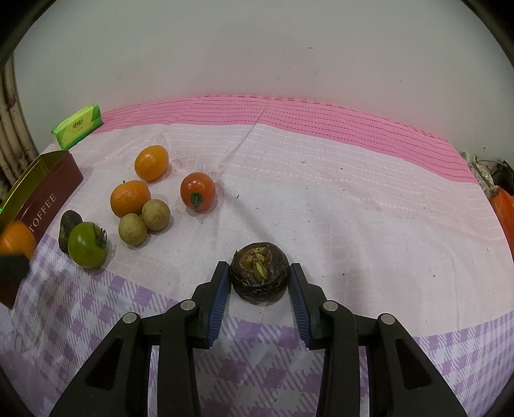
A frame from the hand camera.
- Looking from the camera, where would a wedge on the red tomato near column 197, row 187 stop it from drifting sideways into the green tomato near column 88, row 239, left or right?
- Left.
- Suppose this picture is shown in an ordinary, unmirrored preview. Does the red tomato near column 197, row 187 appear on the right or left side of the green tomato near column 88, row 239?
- Right.
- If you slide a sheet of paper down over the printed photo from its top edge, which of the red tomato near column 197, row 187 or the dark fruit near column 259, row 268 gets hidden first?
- The red tomato.
